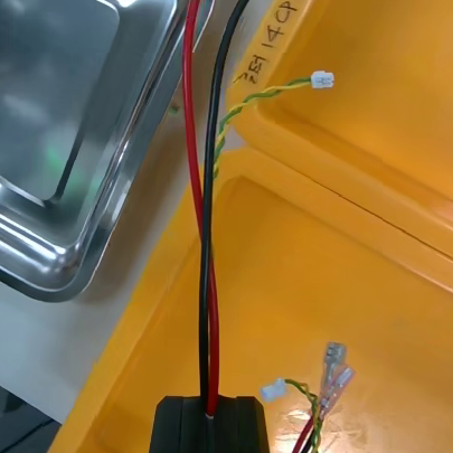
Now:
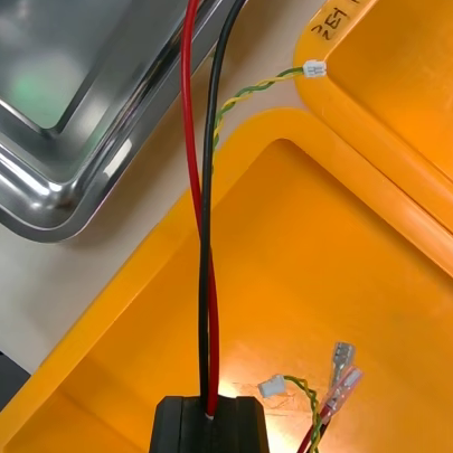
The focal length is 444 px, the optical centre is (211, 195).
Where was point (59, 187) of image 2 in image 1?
[64, 250]
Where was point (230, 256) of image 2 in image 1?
[229, 289]
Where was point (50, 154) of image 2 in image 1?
[54, 222]
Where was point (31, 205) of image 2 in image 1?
[42, 270]
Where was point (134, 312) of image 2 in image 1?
[152, 356]
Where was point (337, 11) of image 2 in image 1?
[256, 58]
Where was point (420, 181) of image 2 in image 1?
[368, 193]
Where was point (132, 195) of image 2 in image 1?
[131, 246]
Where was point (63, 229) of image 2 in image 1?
[72, 286]
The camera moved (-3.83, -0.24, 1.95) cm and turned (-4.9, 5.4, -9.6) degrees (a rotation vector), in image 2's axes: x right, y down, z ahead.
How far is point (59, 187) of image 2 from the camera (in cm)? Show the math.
Match in image 1: (64, 250)
Lens distortion: small
Without the rotation = (64, 250) rotated by (4.9, -5.4, 9.6) degrees = (13, 184)
Shift in x = 13 - 59 = -46 px
Pixels from centre = 13 - 211 = -198 px
Depth = (focal length * move right - pixels from centre * move ahead) / shift = (444 * (-3.83) - (-198) * 1.95) / (-46) = (-1700.52 - (-386.1)) / (-46) = -1314.42 / (-46) = 28.6 cm
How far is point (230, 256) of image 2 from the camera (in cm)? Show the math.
Match in image 1: (229, 289)
Lens distortion: small
Without the rotation = (229, 289) rotated by (4.9, -5.4, 9.6) degrees = (175, 248)
Shift in x = 175 - 230 = -55 px
Pixels from centre = 175 - 211 = -36 px
Depth = (focal length * move right - pixels from centre * move ahead) / shift = (444 * (-3.83) - (-36) * 1.95) / (-55) = (-1700.52 - (-70.2)) / (-55) = -1630.32 / (-55) = 29.6 cm
